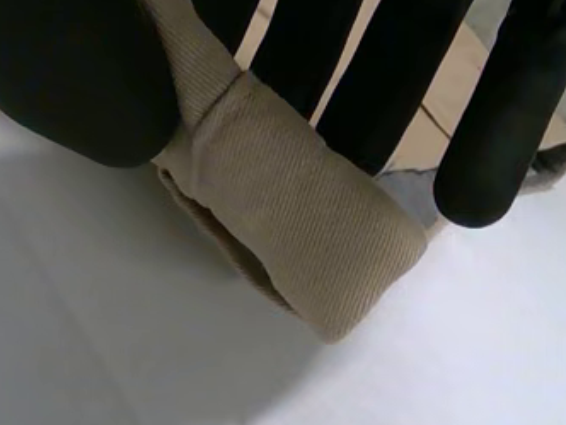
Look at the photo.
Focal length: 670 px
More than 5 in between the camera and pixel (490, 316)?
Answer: yes
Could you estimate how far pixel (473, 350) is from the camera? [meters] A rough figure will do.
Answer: Around 0.23 m.
